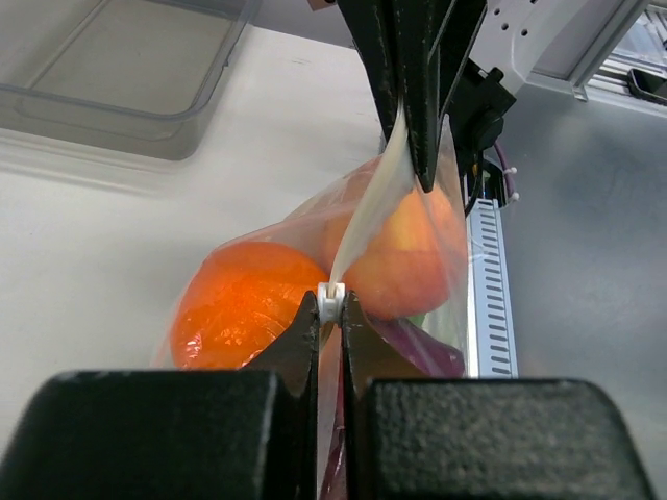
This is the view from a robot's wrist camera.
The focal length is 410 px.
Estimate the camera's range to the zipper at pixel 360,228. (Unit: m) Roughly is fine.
It's roughly 0.13 metres from the lens.

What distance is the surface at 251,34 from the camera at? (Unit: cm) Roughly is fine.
Maybe 62 centimetres.

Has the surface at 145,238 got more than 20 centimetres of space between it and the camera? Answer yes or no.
Yes

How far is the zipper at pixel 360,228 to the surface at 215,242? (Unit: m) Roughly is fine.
It's about 0.31 metres.

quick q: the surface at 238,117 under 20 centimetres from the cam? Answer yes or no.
No

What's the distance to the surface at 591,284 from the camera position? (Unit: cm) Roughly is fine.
It's roughly 46 centimetres from the lens.

